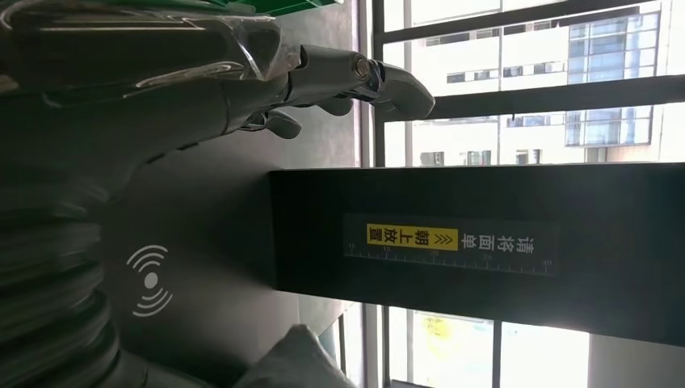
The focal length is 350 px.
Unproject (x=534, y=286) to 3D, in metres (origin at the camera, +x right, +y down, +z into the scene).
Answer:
(0.145, 0.072, 0.263)

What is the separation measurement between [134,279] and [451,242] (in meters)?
0.23

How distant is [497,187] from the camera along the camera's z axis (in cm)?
26.5

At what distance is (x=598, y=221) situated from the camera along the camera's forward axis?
0.24m

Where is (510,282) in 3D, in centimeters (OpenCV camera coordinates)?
(13.1, 7.1, 27.0)

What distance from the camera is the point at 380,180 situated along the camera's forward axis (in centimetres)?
30.6

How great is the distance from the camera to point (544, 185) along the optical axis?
0.25 meters

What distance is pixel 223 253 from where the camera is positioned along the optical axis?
0.30 m

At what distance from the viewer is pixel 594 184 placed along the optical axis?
238 millimetres

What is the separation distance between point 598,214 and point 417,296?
0.15 metres

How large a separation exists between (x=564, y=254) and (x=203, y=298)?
0.28 meters

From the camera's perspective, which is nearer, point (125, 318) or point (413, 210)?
point (125, 318)

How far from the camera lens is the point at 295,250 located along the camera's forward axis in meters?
0.36

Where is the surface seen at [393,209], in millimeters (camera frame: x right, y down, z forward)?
(44, 16, 304)

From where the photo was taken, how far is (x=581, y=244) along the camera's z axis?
0.25m

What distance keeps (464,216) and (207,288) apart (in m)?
0.21

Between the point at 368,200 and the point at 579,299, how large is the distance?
6.93 inches

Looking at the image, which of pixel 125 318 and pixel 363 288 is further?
pixel 363 288

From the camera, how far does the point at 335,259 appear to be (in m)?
0.34

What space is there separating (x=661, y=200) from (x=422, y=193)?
0.16m
